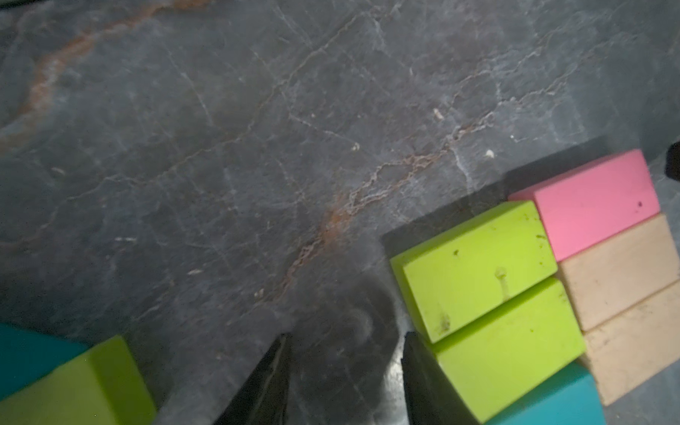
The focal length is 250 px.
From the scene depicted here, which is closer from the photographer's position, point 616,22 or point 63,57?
point 63,57

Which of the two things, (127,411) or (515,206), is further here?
(515,206)

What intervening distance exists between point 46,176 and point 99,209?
0.019m

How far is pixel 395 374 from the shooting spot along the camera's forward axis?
0.338 ft

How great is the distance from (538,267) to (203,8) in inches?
6.41

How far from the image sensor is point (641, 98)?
129mm

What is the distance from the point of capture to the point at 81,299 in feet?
0.290

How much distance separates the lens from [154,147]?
0.094 metres

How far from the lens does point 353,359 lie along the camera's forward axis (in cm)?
10.1

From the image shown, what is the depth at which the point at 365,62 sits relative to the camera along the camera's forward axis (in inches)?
4.22

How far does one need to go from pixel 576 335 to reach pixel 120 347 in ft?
0.559

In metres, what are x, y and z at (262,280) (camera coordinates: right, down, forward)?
(-0.029, 0.024, 0.097)

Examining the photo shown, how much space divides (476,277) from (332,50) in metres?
0.103

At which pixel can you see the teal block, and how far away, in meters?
[549,405], 0.098 meters

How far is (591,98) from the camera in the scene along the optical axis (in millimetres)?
124

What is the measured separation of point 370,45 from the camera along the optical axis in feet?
0.354

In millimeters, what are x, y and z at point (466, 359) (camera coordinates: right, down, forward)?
(47, 51, 93)

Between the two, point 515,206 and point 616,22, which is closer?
point 515,206
